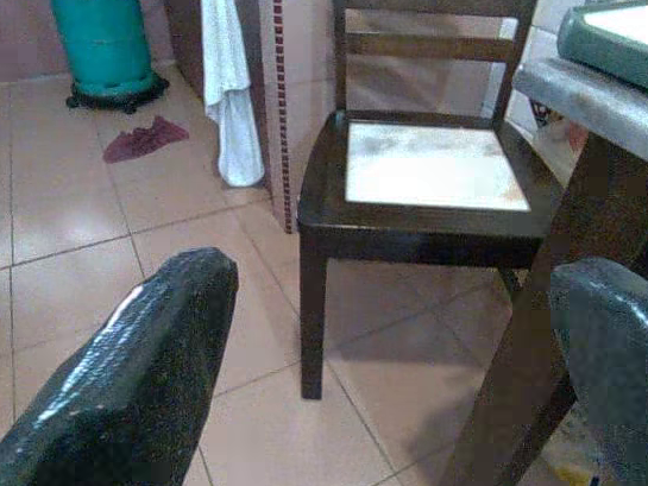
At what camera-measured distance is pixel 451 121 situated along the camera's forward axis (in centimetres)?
87.7

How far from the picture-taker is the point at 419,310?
3.456 feet

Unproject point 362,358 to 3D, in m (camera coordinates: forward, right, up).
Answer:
(0.958, 0.078, -0.232)

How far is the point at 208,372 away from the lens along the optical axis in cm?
8.7

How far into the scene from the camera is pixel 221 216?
128.7 centimetres

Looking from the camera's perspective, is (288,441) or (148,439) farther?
(288,441)

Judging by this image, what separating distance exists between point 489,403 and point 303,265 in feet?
1.066

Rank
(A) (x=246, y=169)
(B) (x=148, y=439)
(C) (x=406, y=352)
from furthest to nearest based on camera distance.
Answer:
1. (A) (x=246, y=169)
2. (C) (x=406, y=352)
3. (B) (x=148, y=439)

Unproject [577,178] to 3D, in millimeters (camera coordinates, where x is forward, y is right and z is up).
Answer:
(316, 172, 43)

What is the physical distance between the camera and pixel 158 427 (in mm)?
68

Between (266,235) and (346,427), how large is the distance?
1.790 feet

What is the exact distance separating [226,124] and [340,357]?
0.655 metres

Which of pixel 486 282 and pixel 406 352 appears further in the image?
pixel 486 282

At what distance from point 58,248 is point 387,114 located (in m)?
0.866

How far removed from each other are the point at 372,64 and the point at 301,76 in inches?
6.58

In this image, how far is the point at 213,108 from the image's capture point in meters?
1.206

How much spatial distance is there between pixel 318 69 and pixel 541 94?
768 mm

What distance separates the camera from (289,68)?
978 millimetres

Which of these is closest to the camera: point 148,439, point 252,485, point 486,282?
point 148,439

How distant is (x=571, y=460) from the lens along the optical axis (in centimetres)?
74.3

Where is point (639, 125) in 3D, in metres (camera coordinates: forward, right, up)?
(0.240, 0.163, 0.061)

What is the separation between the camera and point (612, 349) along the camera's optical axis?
0.253 ft

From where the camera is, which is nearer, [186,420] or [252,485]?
[186,420]
